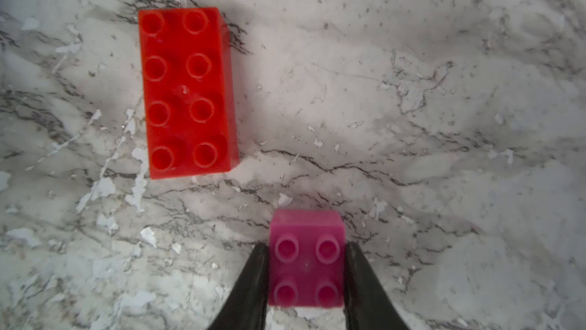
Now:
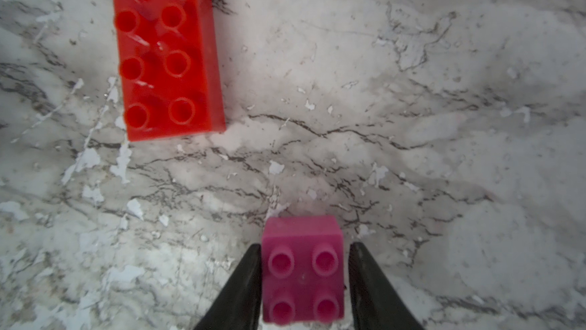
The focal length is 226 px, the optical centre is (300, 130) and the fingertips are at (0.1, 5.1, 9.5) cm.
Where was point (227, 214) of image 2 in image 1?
[237, 243]
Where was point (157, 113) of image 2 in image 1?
[181, 155]
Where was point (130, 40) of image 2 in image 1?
[157, 87]
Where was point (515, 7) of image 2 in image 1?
[504, 59]
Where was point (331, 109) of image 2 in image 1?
[337, 147]
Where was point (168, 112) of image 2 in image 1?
[192, 155]
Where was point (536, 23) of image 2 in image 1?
[521, 75]
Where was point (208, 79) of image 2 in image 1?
[228, 122]
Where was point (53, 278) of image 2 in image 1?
[65, 303]
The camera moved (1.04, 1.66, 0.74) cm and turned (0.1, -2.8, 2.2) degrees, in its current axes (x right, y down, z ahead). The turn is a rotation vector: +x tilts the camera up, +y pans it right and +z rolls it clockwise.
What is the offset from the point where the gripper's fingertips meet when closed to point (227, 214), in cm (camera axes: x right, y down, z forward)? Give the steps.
Match in image 1: (237, 243)
Lens distortion: small
Corrected for the turn = (237, 243) rotated by (-0.1, 2.8, -2.2) degrees = (253, 244)
Disparity in y = 244 − 214 = 30 px
Pixels from centre = 244 − 130 = 114 px
Depth = (focal length × move down − pixels from centre × move ahead) ÷ disparity = (226 × 1.66 − 114 × 0.74) ÷ 30 = (375.16 − 84.36) ÷ 30 = 290.8 ÷ 30 = 9.7 cm
Right of the camera ≈ -3.2 cm
Down from the camera ≈ 3.4 cm
From the fingertips = (right, down, depth) − fingertips = (-3.2, 3.4, 9.7) − (0.1, 5.1, 9.5) = (-3.3, -1.7, 0.2) cm
Is that point where the fingertips would close? maybe
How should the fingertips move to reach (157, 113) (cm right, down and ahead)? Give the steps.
Match in image 1: (181, 155)
Lens distortion: small
Corrected for the turn = (181, 155) rotated by (-0.1, 2.8, -2.2) degrees = (196, 159)
Disparity in y = 159 − 113 = 46 px
Pixels from centre = 159 − 130 = 29 px
Depth = (focal length × move down − pixels from centre × move ahead) ÷ disparity = (226 × 1.66 − 29 × 0.74) ÷ 46 = (375.16 − 21.46) ÷ 46 = 353.7 ÷ 46 = 7.7 cm
Right of the camera = (x − centre x) × depth ÷ focal length = (157 − 300) × 7.7 ÷ 226 = -4.9 cm
Down from the camera = (y − centre y) × depth ÷ focal length = (113 − 130) × 7.7 ÷ 226 = -0.6 cm
From the fingertips = (right, down, depth) − fingertips = (-4.9, -0.6, 7.7) − (0.1, 5.1, 9.5) = (-5.0, -5.7, -1.8) cm
Is that point where the fingertips would close? no
